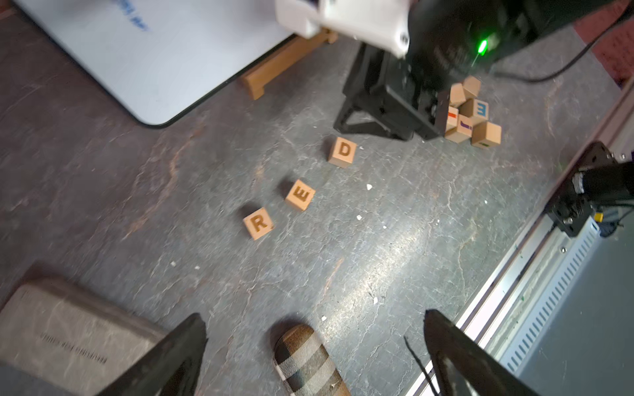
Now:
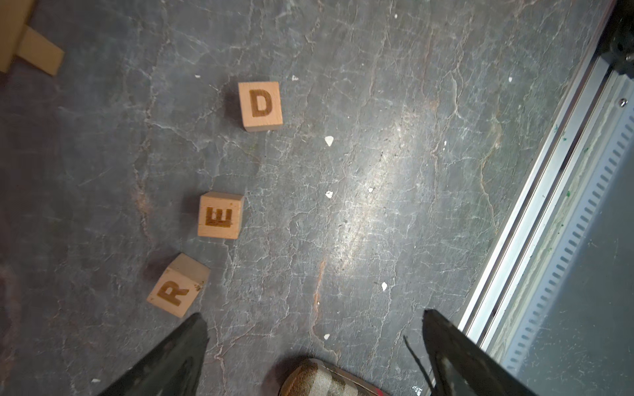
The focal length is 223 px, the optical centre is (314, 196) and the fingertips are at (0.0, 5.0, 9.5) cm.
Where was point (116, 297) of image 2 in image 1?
[216, 216]
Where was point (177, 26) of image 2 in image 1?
[315, 103]
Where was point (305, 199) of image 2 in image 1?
[344, 213]
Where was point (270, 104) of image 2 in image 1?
[349, 151]
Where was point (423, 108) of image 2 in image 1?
[428, 194]
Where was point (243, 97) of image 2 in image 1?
[337, 143]
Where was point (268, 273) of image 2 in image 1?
[305, 248]
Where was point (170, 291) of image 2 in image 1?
[258, 221]
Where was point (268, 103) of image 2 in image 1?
[348, 151]
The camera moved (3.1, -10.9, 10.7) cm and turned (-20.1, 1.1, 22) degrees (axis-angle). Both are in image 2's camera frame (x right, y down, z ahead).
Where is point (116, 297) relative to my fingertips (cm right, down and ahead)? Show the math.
In image 1: (216, 216)
Lens distortion: small
Without the rotation = (216, 216) rotated by (20.1, -1.1, -22) degrees = (211, 176)
Disparity in y = 176 - 297 = -121 px
Pixels from centre = 176 - 196 = -20 px
Depth = (focal length * move down - pixels from centre * move ahead) / disparity = (223 * (-10.9) - (-20) * 10.7) / (-121) = (-2430.7 - (-214)) / (-121) = -2216.7 / (-121) = 18.3 cm
Right of the camera ~ -16.3 cm
Down from the camera ~ 7.8 cm
From the fingertips = (right, down, depth) - fingertips = (-16.3, 7.8, 18.3) - (0.0, 5.0, 9.5) = (-16.3, 2.8, 8.8) cm
Between the fingers? no
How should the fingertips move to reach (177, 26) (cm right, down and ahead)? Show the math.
In image 1: (315, 103)
Lens distortion: small, but non-square pixels can throw off triangulation
Depth ~ 17.5 cm
Right of the camera ~ -10.8 cm
Down from the camera ~ -12.5 cm
From the fingertips = (right, down, depth) - fingertips = (-10.8, -12.5, 17.5) - (0.0, 5.0, 9.5) = (-10.8, -17.5, 8.0) cm
Between the fingers? no
